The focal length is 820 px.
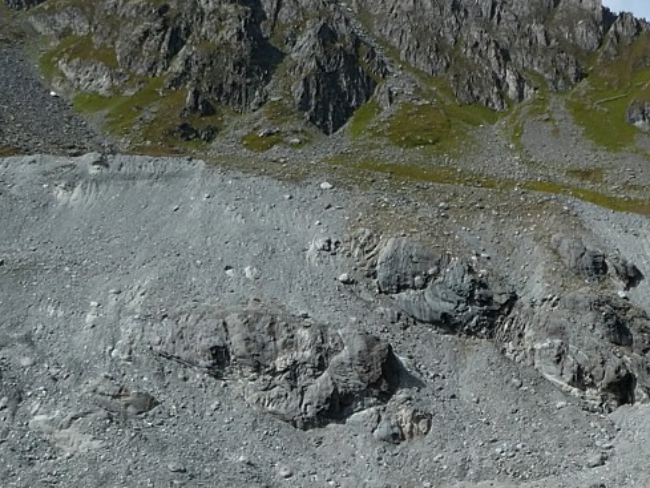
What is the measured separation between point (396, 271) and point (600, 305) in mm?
12106

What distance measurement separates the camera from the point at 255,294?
47.4m

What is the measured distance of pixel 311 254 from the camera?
5093 cm

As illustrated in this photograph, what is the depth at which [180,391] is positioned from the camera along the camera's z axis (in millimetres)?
41391

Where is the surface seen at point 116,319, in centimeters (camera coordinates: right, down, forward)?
(-1043, 408, 4539)

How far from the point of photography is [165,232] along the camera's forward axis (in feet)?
174

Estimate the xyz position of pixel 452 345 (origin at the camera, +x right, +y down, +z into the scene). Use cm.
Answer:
(720, 569, 4578)

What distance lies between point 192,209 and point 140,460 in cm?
2153

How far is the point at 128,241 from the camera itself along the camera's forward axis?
5254 centimetres

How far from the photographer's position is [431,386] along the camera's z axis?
140ft

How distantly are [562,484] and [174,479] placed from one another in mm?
16713

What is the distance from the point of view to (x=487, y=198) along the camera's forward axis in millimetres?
56739

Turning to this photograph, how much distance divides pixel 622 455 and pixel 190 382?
2144 centimetres

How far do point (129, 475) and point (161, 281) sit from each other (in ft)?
47.1

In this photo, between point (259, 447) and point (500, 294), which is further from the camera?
point (500, 294)

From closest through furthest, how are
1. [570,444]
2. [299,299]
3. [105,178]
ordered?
1. [570,444]
2. [299,299]
3. [105,178]

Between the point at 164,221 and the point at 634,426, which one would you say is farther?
the point at 164,221

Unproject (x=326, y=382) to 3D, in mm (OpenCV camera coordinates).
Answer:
(151, 6929, 41395)

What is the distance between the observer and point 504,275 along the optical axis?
49.3 metres

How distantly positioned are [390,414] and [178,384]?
10.3m

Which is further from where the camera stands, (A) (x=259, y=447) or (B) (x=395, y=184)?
(B) (x=395, y=184)

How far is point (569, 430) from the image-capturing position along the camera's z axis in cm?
3956

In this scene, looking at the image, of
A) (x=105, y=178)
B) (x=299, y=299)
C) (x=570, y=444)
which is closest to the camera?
(x=570, y=444)
